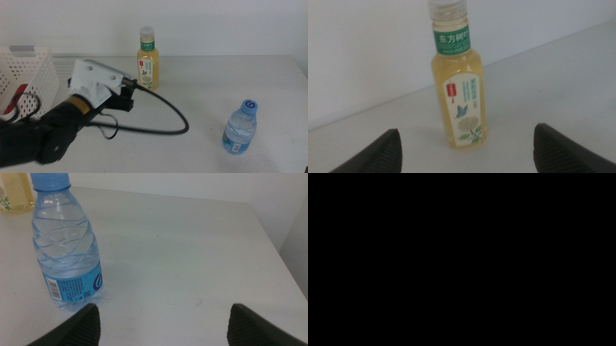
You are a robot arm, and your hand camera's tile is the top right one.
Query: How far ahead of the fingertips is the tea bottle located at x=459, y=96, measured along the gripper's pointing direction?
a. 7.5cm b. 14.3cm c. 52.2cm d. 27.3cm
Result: b
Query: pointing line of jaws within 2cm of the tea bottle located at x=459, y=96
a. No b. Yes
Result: a
